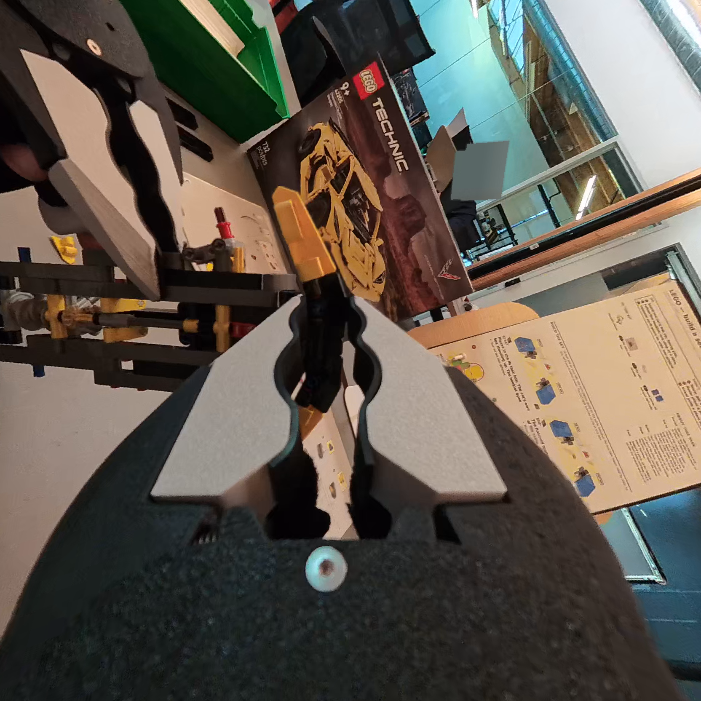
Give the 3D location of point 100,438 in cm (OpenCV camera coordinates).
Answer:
(-19.3, 6.7, 25.3)

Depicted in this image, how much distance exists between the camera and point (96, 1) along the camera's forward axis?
0.147 metres

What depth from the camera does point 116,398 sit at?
0.272 m

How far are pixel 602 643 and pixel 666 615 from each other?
4.952m

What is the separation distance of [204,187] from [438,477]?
20.06 inches

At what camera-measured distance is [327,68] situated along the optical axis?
1.098 meters

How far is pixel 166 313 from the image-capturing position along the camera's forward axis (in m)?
0.173

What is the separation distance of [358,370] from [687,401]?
65.1 cm

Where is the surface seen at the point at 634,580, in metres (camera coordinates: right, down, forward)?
(0.888, 0.720, 1.161)

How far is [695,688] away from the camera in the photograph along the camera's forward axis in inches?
124.21

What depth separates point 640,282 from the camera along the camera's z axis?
3.554 m

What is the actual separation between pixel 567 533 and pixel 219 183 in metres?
0.560

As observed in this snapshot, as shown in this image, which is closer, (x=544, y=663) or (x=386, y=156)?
(x=544, y=663)

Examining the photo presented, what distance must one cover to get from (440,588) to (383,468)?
0.023 metres

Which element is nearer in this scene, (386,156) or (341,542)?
(341,542)

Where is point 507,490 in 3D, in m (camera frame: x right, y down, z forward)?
(0.029, 0.026, 0.067)

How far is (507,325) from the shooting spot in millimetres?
560

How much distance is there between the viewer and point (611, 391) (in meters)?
0.535

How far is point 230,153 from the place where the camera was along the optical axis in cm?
53.9

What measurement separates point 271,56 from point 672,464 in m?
0.903
